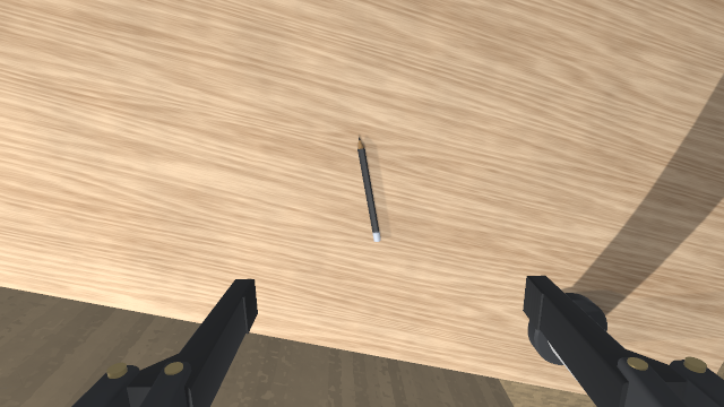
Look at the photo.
1. Who's farther from the camera here, the surface at [428, 294] or the surface at [98, 29]?
the surface at [428, 294]
2. Is the pencil near [369, 191] in excess of 58 centimetres from the lens?
no
3. how far is it the pencil near [369, 191] to the surface at [428, 294]
In centimetres, please. No need to be exact.
15 centimetres
4. Can you estimate how far the surface at [364, 2] is from the surface at [450, 5]? In centimetres, please. No need to be exact.
8 centimetres
5. How far into the scene is the surface at [450, 5], counting from the camera? In centimetres, please. No need to be exact.
39 centimetres
6. Which sits further from the lens, the surface at [364, 2] or the surface at [7, 312]?
the surface at [7, 312]
7. Report the depth value at the surface at [462, 98]. In centimetres, please. No need to be exact.
41 centimetres
8. what depth is the surface at [87, 299] at
In centimetres, please. No need to be exact.
45 centimetres
